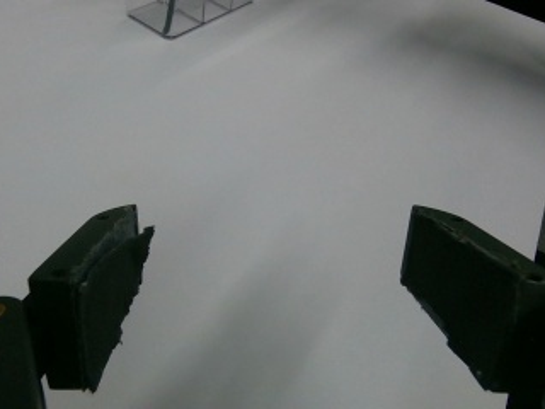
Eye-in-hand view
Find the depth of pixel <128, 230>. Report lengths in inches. Maybe 3.5 in.
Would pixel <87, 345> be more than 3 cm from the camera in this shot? Yes.
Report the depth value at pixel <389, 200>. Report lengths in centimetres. 25.9 cm.
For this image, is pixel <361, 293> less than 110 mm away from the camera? No.
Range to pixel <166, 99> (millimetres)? Somewhere near 273 mm.
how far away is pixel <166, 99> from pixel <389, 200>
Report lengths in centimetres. 17.7 cm or so.
